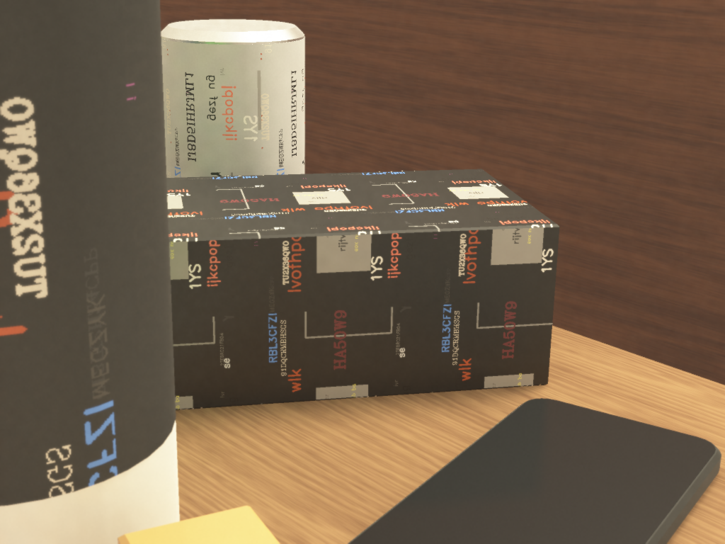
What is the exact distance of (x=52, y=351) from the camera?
0.818ft

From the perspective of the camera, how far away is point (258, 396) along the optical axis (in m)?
0.402

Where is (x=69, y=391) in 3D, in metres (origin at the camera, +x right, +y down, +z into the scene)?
(-0.067, 0.027, 0.254)

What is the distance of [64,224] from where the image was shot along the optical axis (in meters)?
0.243

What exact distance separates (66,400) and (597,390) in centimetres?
23.0

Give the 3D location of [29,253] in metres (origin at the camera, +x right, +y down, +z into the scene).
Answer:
(-0.072, -0.004, 0.240)

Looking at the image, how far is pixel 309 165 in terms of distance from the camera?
3.525ft

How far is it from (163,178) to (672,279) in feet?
1.918

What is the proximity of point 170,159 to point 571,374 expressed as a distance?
20.5 cm

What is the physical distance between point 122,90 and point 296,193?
7.77 inches

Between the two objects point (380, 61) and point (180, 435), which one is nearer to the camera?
point (180, 435)

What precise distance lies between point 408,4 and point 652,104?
0.252 m

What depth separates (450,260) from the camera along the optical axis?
40.1cm

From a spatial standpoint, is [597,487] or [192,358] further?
[192,358]

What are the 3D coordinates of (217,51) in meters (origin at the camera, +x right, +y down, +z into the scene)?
(-0.062, -0.095, 0.475)

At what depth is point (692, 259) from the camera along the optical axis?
2.545ft

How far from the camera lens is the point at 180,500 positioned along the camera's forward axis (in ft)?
1.108

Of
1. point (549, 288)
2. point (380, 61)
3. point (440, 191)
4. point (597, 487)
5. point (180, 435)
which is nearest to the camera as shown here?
point (597, 487)

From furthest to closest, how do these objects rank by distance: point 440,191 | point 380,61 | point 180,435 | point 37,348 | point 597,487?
point 380,61 > point 440,191 > point 180,435 > point 597,487 > point 37,348

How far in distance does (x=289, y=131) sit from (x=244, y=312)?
133mm

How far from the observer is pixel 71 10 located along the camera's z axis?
23.2cm

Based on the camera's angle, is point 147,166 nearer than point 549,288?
Yes

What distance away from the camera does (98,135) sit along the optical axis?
24.4cm
